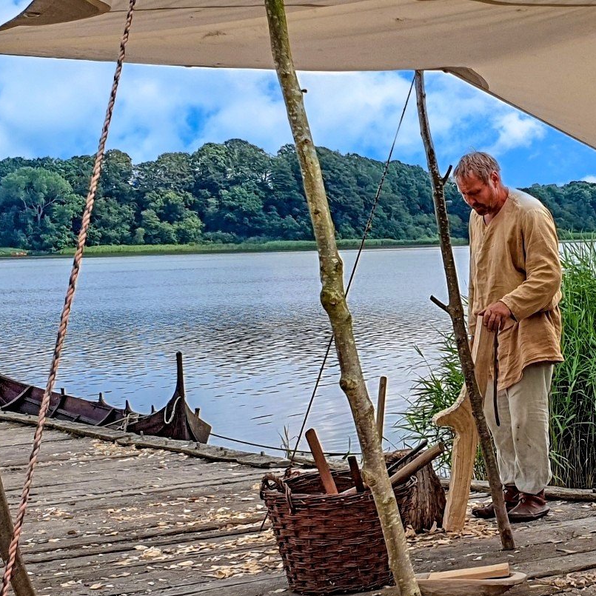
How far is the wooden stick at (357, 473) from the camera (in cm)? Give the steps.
Endpoints: (350, 455), (361, 492)
Real size ≈ 13.1 cm
Size in pixels = sqrt((361 - 350)^2 + (492 - 455)^2) = 39 px
Focal length ≈ 940 px
Depth = focal length * real size / size in pixels = 940 * 13.1 / 39 = 315.7 cm
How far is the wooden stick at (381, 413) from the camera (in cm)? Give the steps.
Endpoints: (384, 375), (379, 440)
Real size ≈ 22.9 cm
Size in pixels = sqrt((384 - 379)^2 + (440 - 375)^2) = 65 px
Depth = focal length * real size / size in pixels = 940 * 22.9 / 65 = 331.2 cm
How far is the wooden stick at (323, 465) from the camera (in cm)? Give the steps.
Endpoints: (308, 429), (332, 494)
Real size ≈ 23.5 cm
Size in pixels = sqrt((332 - 308)^2 + (494 - 429)^2) = 69 px
Depth = focal length * real size / size in pixels = 940 * 23.5 / 69 = 320.1 cm
